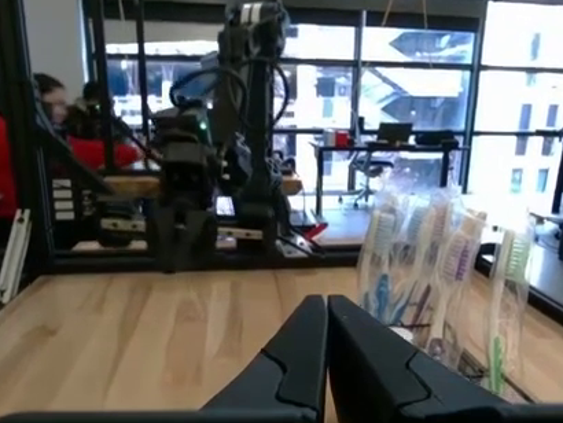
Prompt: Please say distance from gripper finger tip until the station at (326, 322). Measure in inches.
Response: 0.8 in.

